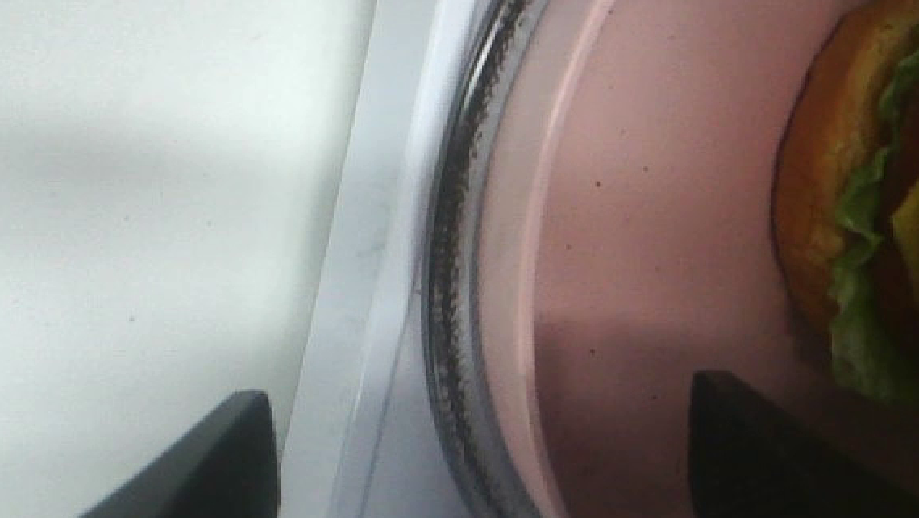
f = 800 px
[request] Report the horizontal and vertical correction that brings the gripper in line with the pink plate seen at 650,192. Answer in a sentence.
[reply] Pointing the fingers straight at the pink plate seen at 650,192 calls for a shift of 4.0 cm right and 1.7 cm up.
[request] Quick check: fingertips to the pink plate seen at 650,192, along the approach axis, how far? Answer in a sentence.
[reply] The axial distance from the jaws to the pink plate seen at 650,192 is 6.5 cm.
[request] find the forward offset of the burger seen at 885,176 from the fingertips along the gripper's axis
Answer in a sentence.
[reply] The approach depth from the fingertips to the burger seen at 885,176 is about 5.5 cm.
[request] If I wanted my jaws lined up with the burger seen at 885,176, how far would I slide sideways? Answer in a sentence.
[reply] The lateral offset of the burger seen at 885,176 from the gripper fingertips is 8.4 cm right.
